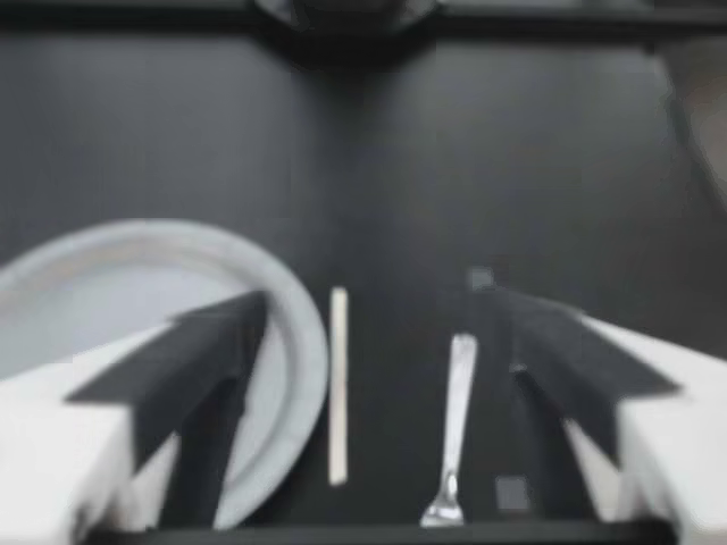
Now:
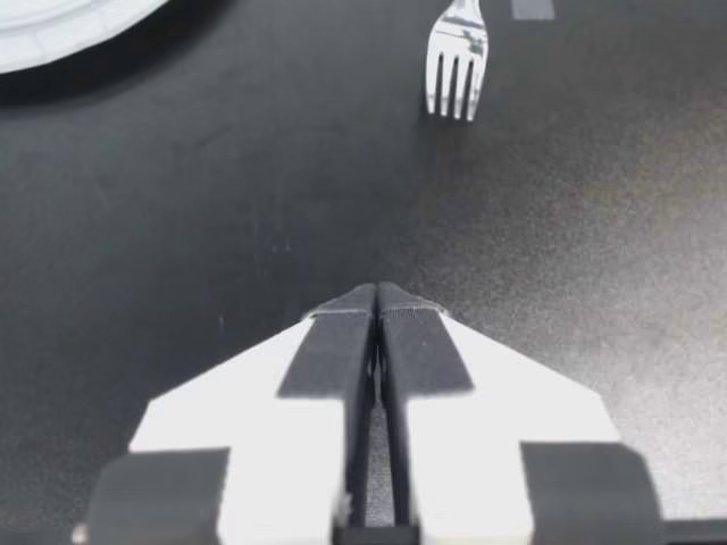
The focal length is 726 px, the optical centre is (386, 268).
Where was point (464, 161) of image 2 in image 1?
out of view
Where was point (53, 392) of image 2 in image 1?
out of view
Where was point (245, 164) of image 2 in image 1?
out of view
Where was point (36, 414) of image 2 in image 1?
out of view
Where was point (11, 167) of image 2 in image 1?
out of view
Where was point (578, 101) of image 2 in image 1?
out of view
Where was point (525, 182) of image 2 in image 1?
out of view
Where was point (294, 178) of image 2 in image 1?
out of view
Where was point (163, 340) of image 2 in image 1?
out of view
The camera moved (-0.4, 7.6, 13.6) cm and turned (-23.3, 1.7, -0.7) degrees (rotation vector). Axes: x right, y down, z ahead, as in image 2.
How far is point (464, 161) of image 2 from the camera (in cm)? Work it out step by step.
In image 1: out of view, so can't triangulate
Depth ≈ 30.5 cm
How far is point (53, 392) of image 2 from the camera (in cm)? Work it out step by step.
In image 1: out of view, so can't triangulate
Depth ≈ 27.0 cm
